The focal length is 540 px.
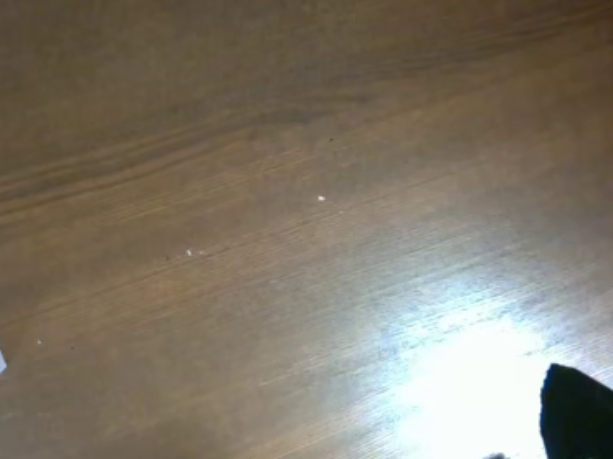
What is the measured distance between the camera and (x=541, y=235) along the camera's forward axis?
1.515ft

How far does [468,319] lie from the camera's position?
45.2 cm

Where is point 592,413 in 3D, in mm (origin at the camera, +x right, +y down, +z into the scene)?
(42, 27, 86)

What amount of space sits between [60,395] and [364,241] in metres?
0.256

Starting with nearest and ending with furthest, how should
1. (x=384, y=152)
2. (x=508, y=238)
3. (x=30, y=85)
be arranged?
(x=30, y=85) → (x=384, y=152) → (x=508, y=238)

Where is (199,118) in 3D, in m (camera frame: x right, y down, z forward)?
(-0.080, -0.083, 0.390)

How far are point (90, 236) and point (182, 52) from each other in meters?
0.153

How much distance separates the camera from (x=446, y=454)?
1.499ft

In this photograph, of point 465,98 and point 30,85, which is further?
point 465,98

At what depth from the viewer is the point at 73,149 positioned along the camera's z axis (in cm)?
37.0

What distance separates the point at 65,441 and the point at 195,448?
0.097 m

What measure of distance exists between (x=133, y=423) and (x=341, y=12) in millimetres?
350

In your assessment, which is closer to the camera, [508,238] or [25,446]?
[25,446]

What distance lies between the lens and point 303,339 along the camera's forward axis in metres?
0.422

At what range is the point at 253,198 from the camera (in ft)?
1.326

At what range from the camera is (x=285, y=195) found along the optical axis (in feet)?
1.344

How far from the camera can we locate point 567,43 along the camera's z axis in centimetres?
45.6

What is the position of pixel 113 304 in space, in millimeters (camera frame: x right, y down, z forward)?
(-143, 56, 386)

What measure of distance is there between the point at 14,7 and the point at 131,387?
29.0cm

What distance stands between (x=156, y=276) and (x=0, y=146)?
14.6 centimetres

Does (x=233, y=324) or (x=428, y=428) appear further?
(x=428, y=428)

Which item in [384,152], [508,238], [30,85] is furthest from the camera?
[508,238]

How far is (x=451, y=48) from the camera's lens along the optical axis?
0.433 m
